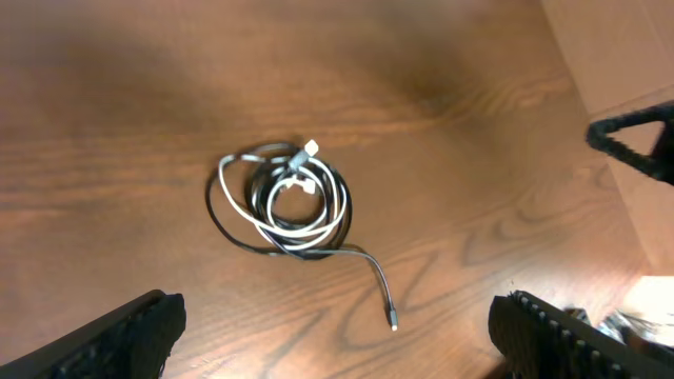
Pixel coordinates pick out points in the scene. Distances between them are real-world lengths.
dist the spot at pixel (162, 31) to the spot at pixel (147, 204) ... 0.199 m
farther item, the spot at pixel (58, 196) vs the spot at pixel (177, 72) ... the spot at pixel (177, 72)
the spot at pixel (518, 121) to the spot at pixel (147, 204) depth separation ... 0.344 m
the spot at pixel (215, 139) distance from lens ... 0.381 m
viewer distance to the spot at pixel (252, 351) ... 0.348 m
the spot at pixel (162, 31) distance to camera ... 0.381 m
